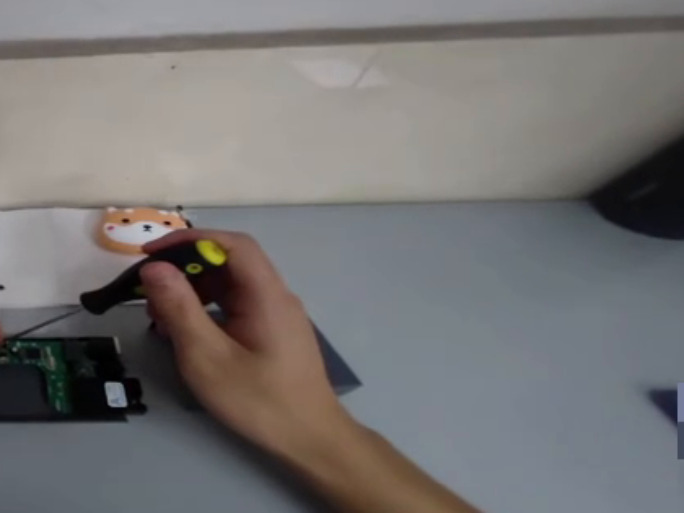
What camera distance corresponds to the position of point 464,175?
55.7 centimetres

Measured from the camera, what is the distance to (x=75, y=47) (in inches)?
11.38

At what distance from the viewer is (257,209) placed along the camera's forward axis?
48.4cm

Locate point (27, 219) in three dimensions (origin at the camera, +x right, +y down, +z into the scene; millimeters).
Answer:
(-211, -35, 382)

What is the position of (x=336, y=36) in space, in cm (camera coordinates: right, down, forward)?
(0.5, -17.6, 37.4)

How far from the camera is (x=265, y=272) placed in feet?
0.889

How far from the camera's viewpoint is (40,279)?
0.346m

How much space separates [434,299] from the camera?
0.532 meters

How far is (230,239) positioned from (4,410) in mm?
185

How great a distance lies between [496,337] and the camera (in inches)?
21.64

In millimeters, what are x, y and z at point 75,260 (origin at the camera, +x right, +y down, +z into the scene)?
(-162, 10, 372)

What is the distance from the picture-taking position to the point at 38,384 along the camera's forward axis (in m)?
0.293

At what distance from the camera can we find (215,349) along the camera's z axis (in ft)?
0.850
